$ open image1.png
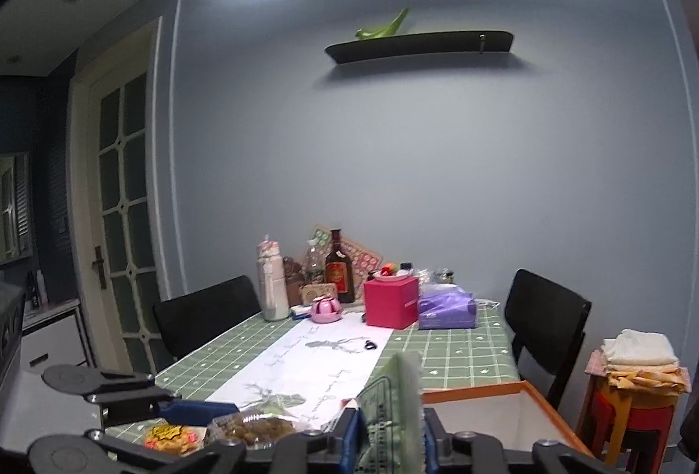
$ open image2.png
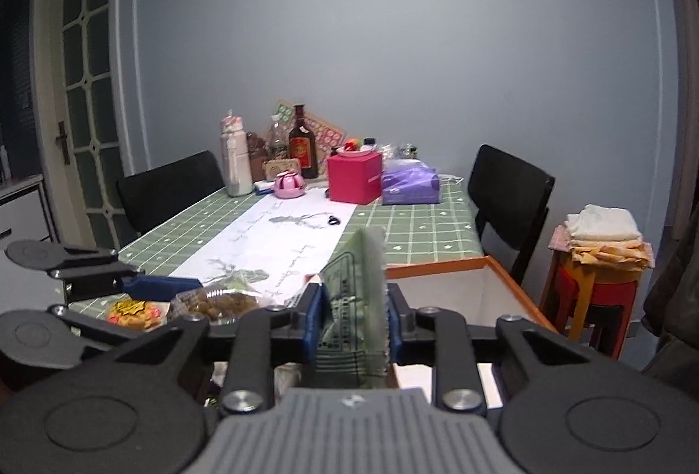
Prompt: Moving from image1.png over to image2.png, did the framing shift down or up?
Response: down

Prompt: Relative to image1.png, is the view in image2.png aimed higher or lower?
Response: lower

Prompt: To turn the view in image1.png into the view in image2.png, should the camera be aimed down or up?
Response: down

